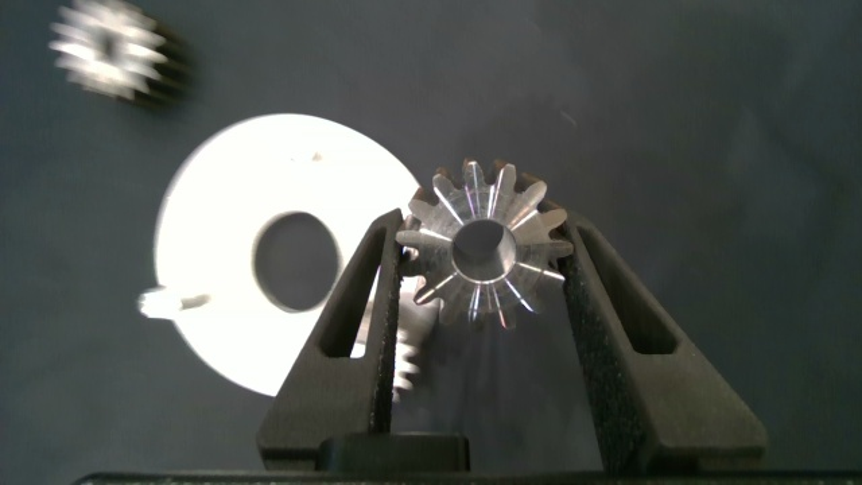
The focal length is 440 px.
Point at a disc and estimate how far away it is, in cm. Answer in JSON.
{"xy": [221, 291], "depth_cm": 21.3}
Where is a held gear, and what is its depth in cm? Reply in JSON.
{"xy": [486, 256], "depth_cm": 11.2}
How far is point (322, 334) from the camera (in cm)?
8.1
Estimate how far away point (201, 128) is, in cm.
21.8
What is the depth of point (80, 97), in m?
0.225
